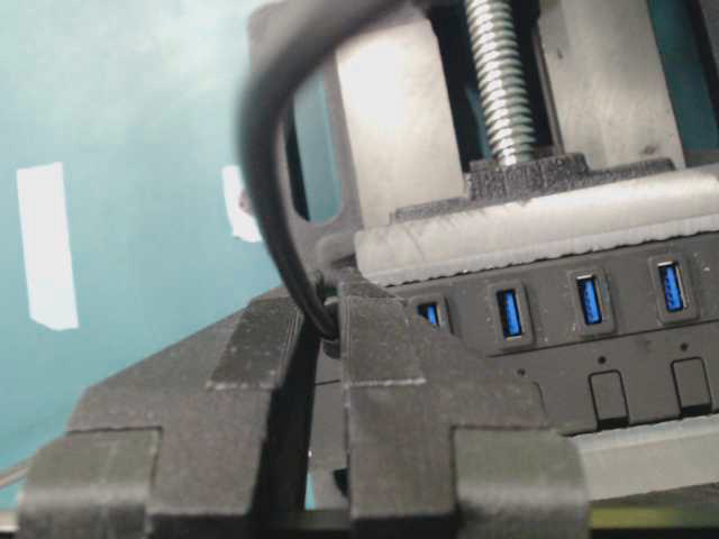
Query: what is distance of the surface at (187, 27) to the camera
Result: about 24.8 centimetres
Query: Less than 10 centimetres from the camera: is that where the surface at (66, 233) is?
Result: nope
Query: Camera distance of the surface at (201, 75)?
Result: about 24.5 centimetres
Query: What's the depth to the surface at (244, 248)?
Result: about 23.8 centimetres
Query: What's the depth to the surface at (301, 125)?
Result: about 23.4 centimetres
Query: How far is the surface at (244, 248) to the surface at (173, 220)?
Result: about 2.6 centimetres
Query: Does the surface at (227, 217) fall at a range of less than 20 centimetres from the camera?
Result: nope
